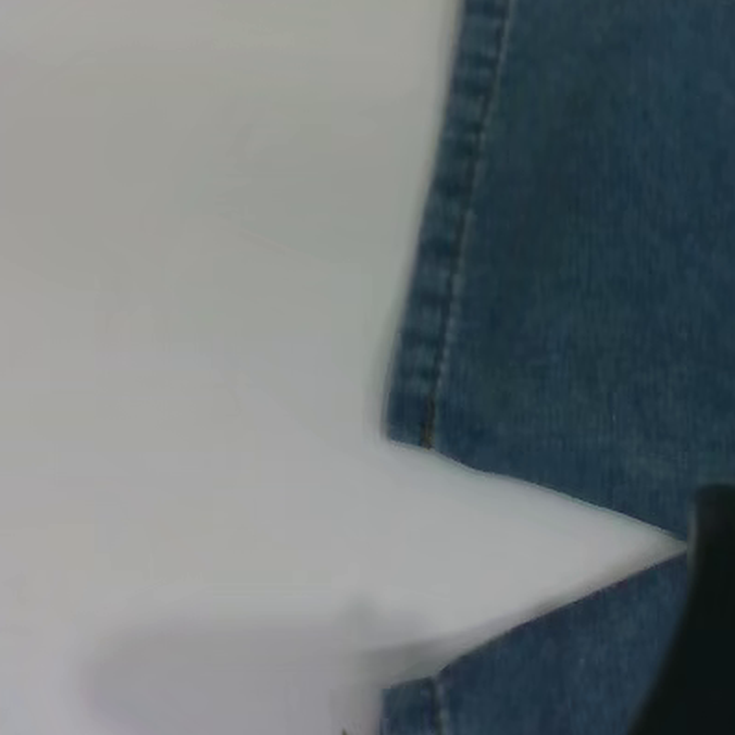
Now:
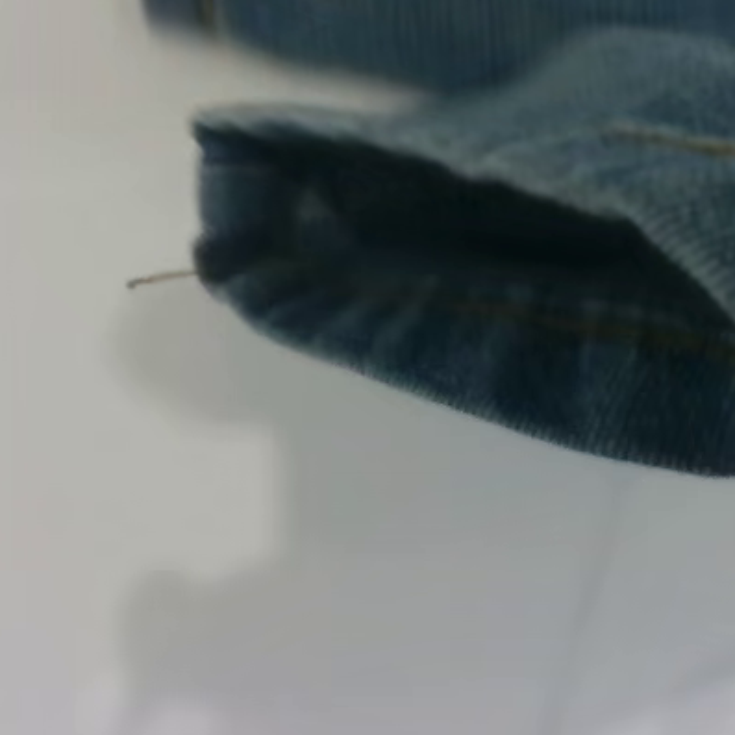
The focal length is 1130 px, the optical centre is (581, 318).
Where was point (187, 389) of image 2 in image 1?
[385, 650]
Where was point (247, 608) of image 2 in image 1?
out of view
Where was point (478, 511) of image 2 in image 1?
out of view
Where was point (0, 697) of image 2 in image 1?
out of view
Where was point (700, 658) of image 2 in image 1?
out of view
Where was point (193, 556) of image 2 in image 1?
out of view
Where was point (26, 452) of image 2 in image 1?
[270, 685]
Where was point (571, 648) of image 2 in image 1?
out of view
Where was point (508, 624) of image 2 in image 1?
out of view
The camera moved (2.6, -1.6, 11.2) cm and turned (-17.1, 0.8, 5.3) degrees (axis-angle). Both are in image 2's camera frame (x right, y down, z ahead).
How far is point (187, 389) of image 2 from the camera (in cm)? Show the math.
Match in image 1: (385, 650)
Lens distortion: small
With the camera's turn undone = (385, 650) rotated by (17.1, -0.8, -5.3) degrees = (392, 321)
Disparity in x = 392 - 187 = 205 px
Pixels from centre = 392 - 581 = -189 px
Depth = (focal length × move right - pixels from centre × move ahead) / disparity = (1130 × 2.6 - (-189) × 11.2) / 205 = (2938 - (-2116.8)) / 205 = 5054.8 / 205 = 24.7 cm
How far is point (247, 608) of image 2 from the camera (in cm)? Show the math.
Match in image 1: out of view, so can't triangulate
Depth by eye ≈ 24.9 cm
